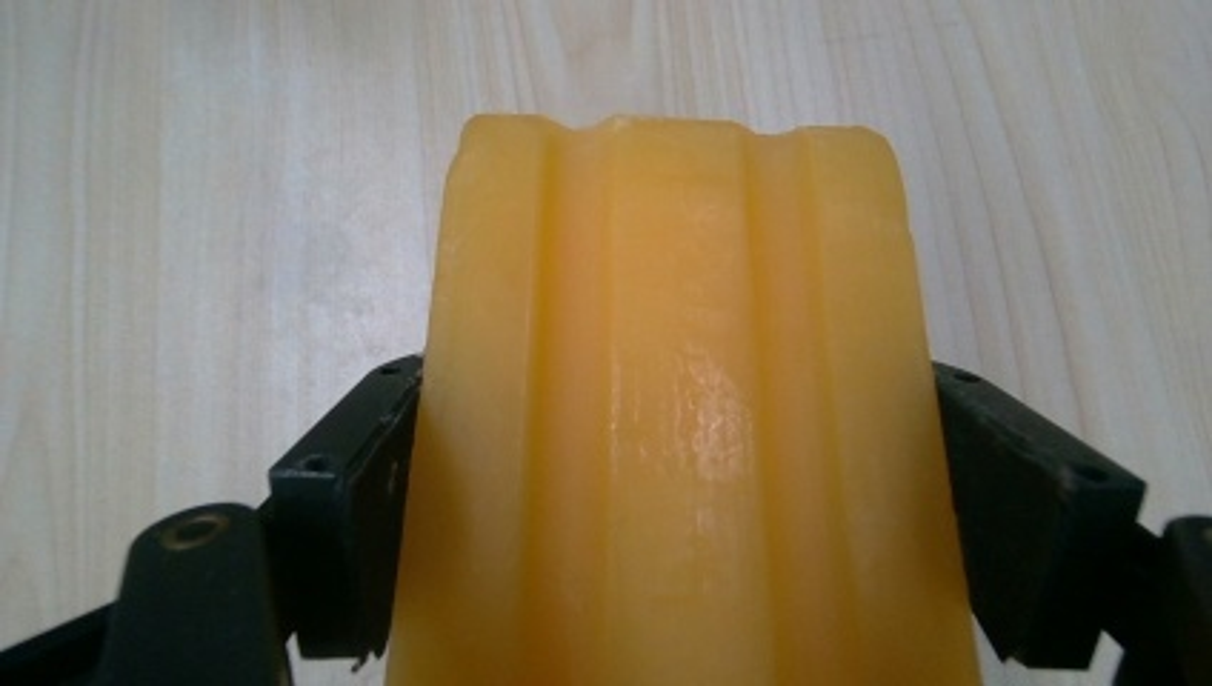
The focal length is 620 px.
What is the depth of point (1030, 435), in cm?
6.9
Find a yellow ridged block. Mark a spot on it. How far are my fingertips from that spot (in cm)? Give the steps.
Where the fingertips would meet: pixel (654, 378), depth ≈ 11.2 cm
Yellow ridged block: pixel (678, 521), depth ≈ 7.4 cm
Ahead = object depth - fingertip depth = 7.4 - 11.2 = -3.8 cm
Right of the fingertips ≈ 0.0 cm
Down from the fingertips ≈ 1.5 cm
Straight-line distance = √(ahead² + right² + down²) = √((-3.8)² + 0.0² + 1.5²) = 4.1 cm
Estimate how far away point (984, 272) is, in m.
0.186
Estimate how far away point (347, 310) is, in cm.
18.7
